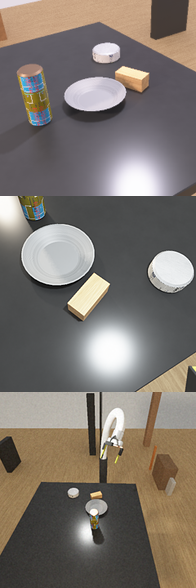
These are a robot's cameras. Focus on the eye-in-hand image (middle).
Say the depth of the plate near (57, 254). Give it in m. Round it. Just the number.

0.42

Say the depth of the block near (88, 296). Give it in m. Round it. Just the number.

0.36

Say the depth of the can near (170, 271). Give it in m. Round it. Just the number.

0.40

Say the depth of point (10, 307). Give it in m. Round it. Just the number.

0.37

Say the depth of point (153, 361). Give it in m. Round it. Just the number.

0.36

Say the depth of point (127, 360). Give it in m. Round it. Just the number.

0.36

